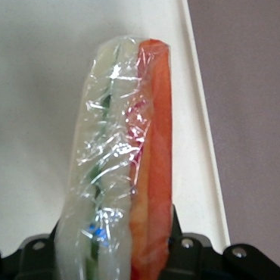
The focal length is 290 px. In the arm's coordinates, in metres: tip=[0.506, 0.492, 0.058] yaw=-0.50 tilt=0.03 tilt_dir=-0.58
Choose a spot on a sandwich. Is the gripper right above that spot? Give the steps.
Sandwich: at (122, 169)
Going straight down, the gripper lands at: (122, 215)
Error right in the image: about 0.002 m
Error up in the image: about 0.036 m
Image right, in the arm's axes = (cos(yaw), sin(yaw)) = (cos(-0.50), sin(-0.50)) = (0.878, -0.479)
Image up, in the arm's axes = (-sin(yaw), cos(yaw)) = (0.479, 0.878)
Move = error right * image right + error up * image up = 0.002 * (0.878, -0.479) + 0.036 * (0.479, 0.878) = (0.019, 0.031) m
Target = tip + move = (0.506, 0.492) + (0.019, 0.031) = (0.525, 0.523) m
Length of the move = sqrt(0.019^2 + 0.031^2) = 0.036 m
Lined up (within 0.02 m)? 0.036 >= 0.02, so no
